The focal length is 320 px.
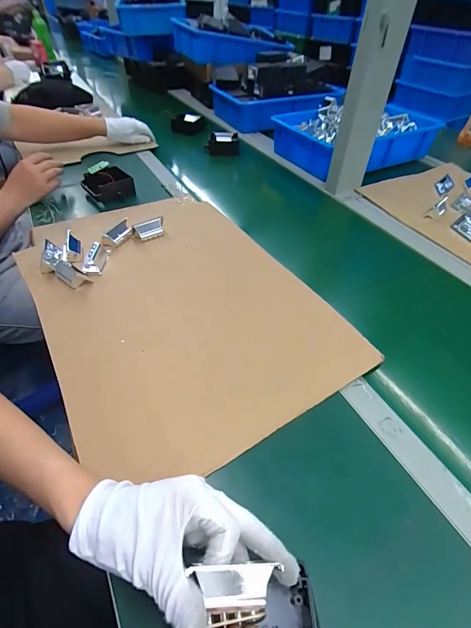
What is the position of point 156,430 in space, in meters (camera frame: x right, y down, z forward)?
(-0.146, 0.216, 0.598)

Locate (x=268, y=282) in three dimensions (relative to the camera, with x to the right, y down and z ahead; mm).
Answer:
(59, -56, 572)

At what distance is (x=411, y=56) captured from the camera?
1.087 meters

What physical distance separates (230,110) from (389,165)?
1.796 feet

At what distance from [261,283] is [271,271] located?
0.092 ft

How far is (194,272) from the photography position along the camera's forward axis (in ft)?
1.883

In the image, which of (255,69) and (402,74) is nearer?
(255,69)

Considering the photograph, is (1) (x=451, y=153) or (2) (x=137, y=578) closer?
(2) (x=137, y=578)

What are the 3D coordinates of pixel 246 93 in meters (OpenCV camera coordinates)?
(0.036, -0.742, 1.092)

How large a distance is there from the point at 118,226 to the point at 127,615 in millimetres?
548

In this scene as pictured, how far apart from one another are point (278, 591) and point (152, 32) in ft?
6.359

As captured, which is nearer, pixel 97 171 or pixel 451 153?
pixel 97 171

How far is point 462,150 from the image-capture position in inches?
39.48

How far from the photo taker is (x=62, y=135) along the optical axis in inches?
36.07

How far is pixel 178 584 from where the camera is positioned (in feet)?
0.704

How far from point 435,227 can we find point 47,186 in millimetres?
848

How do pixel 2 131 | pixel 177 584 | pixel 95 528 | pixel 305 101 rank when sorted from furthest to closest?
pixel 305 101
pixel 2 131
pixel 95 528
pixel 177 584

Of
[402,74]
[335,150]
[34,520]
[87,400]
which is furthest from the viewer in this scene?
[402,74]

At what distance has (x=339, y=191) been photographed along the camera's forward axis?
0.765 metres

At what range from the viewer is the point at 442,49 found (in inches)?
40.88

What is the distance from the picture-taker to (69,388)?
557 mm

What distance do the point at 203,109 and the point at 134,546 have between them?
1.511 meters

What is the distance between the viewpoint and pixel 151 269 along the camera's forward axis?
22.34 inches
